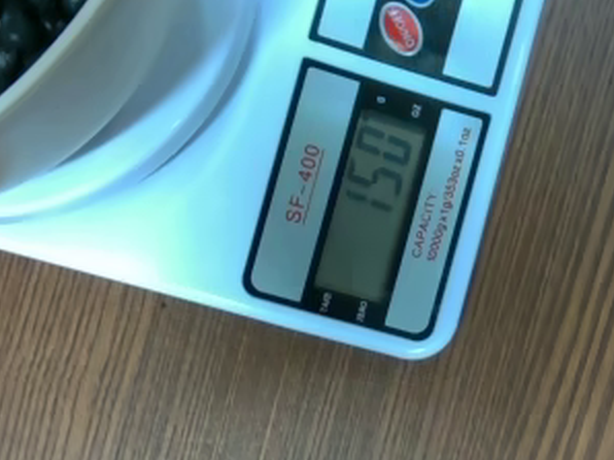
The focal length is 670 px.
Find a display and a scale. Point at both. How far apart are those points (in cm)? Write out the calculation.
Display: pixel (373, 203), depth ≈ 18.8 cm
Scale: pixel (277, 192), depth ≈ 18.6 cm
Difference across the image ≈ 2.7 cm
Depth difference = 18.8 − 18.6 = 0.2 cm
Straight-line distance = √(difference across the image² + depth difference²) = √(2.7² + 0.2²) = 2.7 cm
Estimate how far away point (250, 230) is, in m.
0.186
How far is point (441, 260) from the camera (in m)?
0.190
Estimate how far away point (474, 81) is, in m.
0.188
